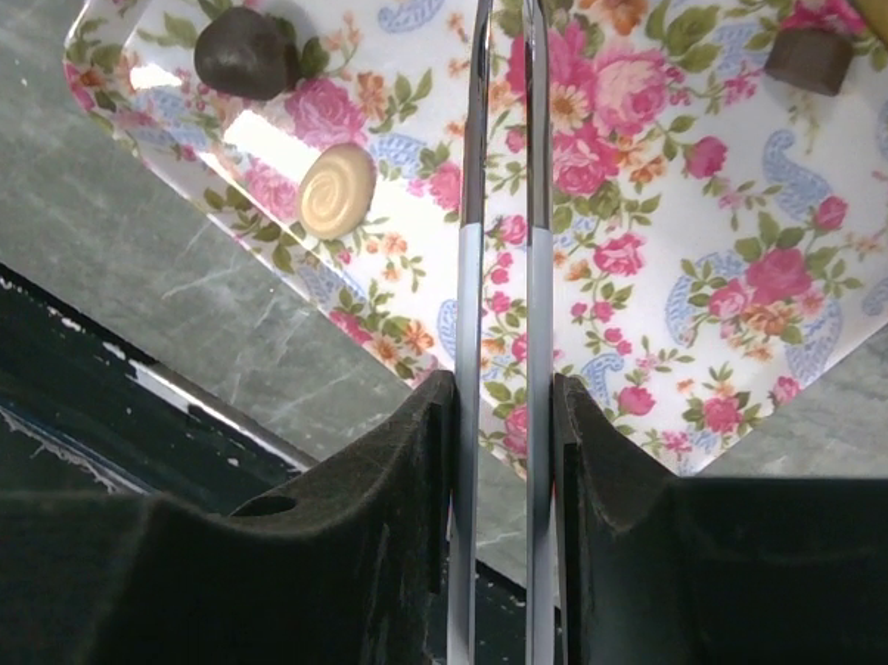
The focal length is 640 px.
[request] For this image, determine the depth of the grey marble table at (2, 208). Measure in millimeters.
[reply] Depth: 273 mm.
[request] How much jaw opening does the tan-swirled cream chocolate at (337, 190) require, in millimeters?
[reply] Best guess: 26 mm.
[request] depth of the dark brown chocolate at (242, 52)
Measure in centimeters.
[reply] I'd say 22 cm.
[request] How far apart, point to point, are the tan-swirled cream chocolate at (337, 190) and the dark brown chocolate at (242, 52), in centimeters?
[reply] 6 cm
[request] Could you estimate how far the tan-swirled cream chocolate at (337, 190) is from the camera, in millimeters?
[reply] Somewhere near 243 mm.
